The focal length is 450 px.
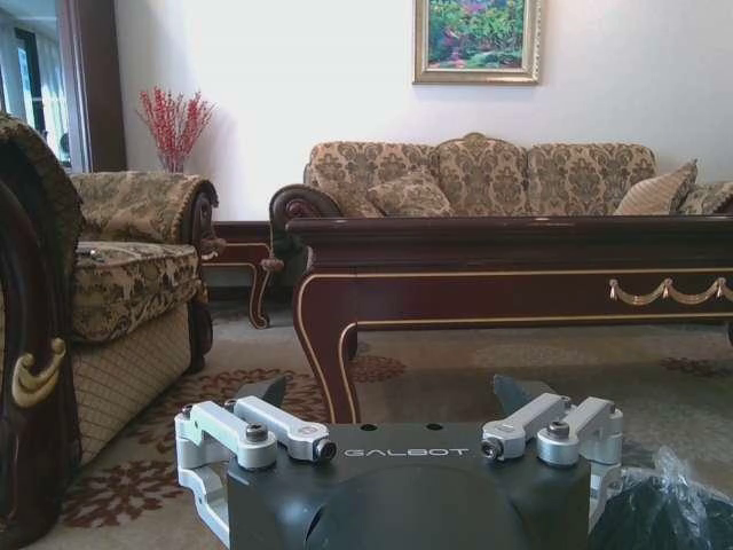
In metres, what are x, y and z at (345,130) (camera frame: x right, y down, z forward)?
(-0.146, -0.950, 2.825)

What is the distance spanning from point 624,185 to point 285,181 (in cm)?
200.3

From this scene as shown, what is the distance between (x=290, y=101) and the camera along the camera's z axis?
278.3 centimetres

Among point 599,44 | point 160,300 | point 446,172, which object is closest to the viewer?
point 160,300

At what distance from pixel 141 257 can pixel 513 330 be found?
1588 millimetres

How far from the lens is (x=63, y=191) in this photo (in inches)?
28.99

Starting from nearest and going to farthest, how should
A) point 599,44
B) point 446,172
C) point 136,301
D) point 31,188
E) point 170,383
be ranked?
point 31,188
point 136,301
point 170,383
point 446,172
point 599,44

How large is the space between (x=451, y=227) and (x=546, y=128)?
2452mm

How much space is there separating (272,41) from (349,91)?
55.0 centimetres

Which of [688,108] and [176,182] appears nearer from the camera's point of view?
[176,182]

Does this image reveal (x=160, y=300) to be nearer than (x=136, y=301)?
No

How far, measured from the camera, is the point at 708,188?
6.850ft

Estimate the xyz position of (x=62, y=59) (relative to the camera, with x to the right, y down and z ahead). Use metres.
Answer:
(-1.575, -1.145, 2.301)

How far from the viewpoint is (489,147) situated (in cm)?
262.6

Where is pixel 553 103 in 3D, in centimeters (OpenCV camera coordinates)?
(117.7, -113.2, 285.4)

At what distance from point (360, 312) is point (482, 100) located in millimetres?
2429

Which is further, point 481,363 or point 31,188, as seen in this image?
point 481,363

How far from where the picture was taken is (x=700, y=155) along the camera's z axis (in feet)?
9.57

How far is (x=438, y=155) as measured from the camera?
8.609 ft

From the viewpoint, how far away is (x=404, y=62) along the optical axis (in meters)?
2.78

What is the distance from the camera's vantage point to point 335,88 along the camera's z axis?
109.68 inches

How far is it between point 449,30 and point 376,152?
95.5 centimetres

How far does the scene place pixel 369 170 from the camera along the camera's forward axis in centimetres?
253.7
